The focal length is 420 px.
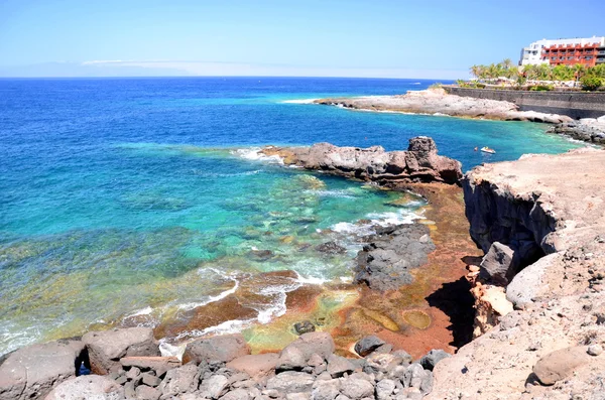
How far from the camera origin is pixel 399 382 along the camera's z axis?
13898 mm

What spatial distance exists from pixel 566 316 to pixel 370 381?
21.1ft

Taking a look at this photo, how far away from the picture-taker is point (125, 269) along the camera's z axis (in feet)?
87.6

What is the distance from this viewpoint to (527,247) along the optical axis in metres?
18.3

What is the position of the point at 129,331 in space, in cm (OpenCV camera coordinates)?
(-731, 559, 1773)

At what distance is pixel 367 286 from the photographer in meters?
25.0

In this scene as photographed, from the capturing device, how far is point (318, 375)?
15.4 metres

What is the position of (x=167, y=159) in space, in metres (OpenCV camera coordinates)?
(-18.33, -5.49, 57.12)

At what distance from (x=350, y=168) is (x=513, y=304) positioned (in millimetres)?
34955

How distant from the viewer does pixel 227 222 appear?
1377 inches

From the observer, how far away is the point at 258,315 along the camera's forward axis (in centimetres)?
2217

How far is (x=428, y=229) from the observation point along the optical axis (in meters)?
32.2

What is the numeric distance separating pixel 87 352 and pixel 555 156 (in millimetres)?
26873

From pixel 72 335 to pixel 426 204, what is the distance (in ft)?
101

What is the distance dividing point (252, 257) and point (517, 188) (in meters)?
16.9

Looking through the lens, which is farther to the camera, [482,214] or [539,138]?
[539,138]

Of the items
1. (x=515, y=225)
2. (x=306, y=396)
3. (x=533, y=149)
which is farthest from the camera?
(x=533, y=149)

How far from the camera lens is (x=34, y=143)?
210 ft

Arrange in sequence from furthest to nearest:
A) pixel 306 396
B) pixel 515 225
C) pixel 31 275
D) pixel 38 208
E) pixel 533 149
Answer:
pixel 533 149 → pixel 38 208 → pixel 31 275 → pixel 515 225 → pixel 306 396

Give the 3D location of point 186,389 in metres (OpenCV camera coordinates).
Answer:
(-4.13, 6.73, 14.88)

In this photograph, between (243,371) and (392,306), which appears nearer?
(243,371)

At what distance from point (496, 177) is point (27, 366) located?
22171 mm

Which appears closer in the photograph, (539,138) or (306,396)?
(306,396)
